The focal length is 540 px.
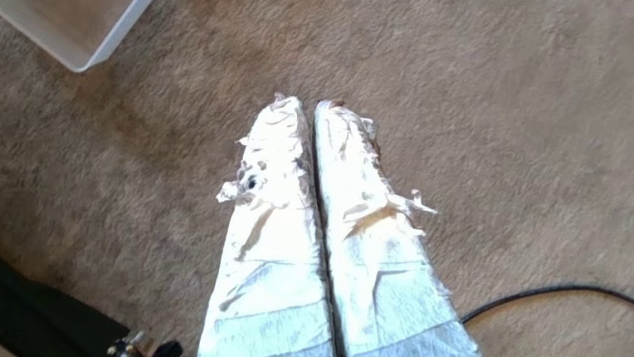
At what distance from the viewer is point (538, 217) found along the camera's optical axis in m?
0.62

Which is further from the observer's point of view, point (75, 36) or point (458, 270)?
point (458, 270)

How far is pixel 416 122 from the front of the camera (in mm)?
583

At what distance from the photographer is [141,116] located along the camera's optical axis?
1.811ft

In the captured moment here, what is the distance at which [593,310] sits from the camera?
2.121 ft

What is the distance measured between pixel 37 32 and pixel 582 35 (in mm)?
554

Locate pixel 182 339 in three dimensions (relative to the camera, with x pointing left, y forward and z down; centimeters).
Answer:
(15.3, 59.7, 18.1)

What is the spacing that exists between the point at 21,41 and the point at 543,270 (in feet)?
2.03

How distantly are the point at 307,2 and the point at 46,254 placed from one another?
0.40 metres

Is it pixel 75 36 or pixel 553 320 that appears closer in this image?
pixel 75 36

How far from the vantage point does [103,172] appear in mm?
558

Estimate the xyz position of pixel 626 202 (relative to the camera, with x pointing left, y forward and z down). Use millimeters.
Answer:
(-337, 626, 25)

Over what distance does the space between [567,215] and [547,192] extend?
0.04m

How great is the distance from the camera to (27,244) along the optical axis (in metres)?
0.56

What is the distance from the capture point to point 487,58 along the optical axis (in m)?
0.58

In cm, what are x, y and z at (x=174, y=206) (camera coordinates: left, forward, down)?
(15.7, 57.2, 3.0)

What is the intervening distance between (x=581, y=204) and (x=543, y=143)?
0.270ft

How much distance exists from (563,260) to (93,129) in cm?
53.6

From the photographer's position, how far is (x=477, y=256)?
616mm

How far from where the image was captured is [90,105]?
54.4 centimetres
